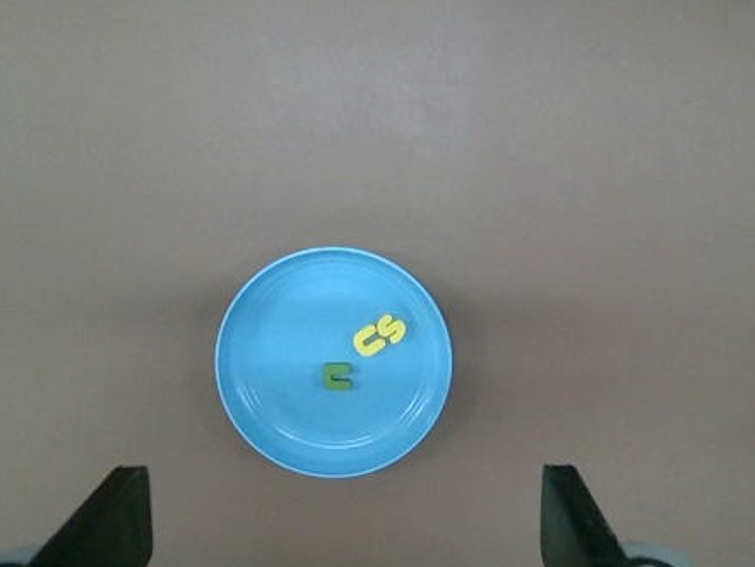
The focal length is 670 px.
### What's the z-distance of the blue plate from the camera? Use centimeters.
Somewhere near 57.4 cm.

### will need to grip the blue plate, how wide is it
Use centimeters.
Roughly 19.7 cm.

